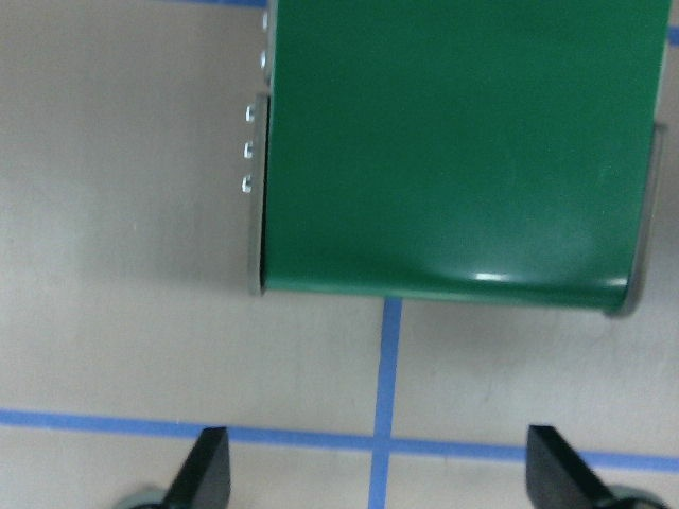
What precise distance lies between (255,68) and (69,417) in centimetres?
22.1

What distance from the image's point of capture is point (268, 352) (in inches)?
10.83

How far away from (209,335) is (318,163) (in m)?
0.132

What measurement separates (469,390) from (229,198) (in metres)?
0.172

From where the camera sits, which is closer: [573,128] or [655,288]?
[573,128]

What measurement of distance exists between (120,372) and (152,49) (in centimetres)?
17.6

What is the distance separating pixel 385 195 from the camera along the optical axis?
0.194 m

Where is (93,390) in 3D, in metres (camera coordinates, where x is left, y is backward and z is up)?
(0.141, -0.277, -0.077)

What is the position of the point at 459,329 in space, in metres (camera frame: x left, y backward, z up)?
(-0.065, -0.274, -0.042)

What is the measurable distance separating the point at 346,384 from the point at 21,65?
9.56 inches

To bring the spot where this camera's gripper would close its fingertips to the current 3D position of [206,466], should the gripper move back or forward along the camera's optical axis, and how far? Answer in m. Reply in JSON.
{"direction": "back", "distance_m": 0.040}

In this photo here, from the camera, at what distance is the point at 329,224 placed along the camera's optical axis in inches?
7.69

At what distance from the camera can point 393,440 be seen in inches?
11.13

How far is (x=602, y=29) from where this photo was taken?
0.609 ft

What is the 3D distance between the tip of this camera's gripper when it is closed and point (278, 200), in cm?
9.3

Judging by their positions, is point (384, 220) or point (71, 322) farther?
point (71, 322)

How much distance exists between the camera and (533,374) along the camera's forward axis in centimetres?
27.9

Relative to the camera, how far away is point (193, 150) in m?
0.261

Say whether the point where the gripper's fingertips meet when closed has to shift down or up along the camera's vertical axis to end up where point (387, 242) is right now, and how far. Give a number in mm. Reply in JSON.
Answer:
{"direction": "up", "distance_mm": 63}

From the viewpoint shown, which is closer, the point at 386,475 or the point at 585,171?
the point at 585,171

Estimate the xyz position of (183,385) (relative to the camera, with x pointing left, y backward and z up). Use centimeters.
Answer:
(9.1, -27.7, -7.4)

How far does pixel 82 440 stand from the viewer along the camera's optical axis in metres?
0.281

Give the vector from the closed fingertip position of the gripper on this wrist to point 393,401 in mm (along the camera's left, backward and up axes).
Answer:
(-16, -119, -26)

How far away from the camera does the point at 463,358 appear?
277mm

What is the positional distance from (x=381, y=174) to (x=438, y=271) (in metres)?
0.046
